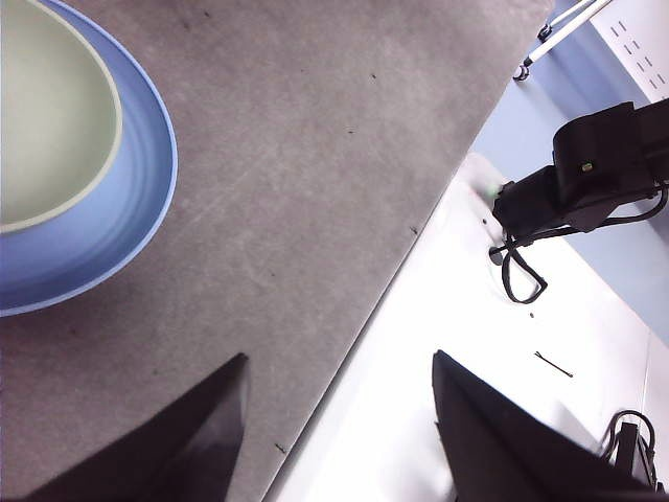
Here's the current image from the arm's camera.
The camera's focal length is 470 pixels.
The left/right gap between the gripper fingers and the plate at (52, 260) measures fourteen centimetres left.
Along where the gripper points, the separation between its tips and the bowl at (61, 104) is seventeen centimetres.
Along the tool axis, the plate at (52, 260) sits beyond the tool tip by eleven centimetres.
